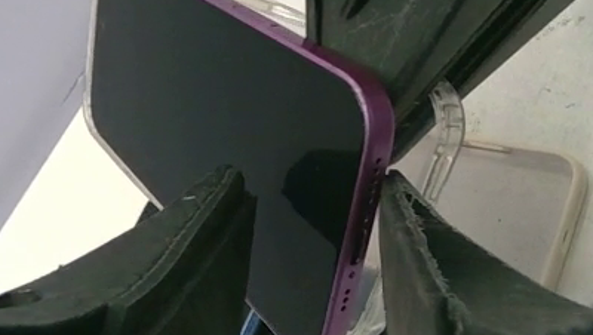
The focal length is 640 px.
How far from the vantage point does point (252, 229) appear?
157 millimetres

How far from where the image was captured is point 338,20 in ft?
0.470

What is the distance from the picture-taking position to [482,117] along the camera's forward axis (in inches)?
12.99

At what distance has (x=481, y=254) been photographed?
9.4 centimetres

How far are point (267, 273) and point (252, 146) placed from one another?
0.031m

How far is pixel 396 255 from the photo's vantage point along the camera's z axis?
0.104 meters

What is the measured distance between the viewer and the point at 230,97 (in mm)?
164

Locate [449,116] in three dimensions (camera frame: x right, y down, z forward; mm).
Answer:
(35, -12, 144)

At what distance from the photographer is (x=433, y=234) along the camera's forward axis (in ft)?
0.333

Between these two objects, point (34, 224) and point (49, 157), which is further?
point (49, 157)

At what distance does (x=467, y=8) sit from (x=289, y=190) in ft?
0.187

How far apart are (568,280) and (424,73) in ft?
0.567

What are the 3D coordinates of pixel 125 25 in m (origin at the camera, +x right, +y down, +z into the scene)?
(-0.055, -0.046, 0.207)

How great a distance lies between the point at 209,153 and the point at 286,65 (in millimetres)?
41

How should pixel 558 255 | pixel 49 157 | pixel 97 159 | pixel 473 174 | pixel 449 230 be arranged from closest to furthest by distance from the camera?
1. pixel 449 230
2. pixel 558 255
3. pixel 473 174
4. pixel 97 159
5. pixel 49 157

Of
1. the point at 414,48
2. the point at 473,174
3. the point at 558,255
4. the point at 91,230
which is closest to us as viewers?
the point at 414,48

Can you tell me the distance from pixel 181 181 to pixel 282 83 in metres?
0.057

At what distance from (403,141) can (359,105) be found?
0.028m

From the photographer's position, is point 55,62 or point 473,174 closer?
point 473,174

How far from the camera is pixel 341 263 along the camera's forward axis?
0.138m

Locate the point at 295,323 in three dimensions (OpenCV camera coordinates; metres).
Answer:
(0.000, 0.036, 0.153)

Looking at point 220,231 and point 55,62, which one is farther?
point 55,62

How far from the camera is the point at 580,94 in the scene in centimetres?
29.9
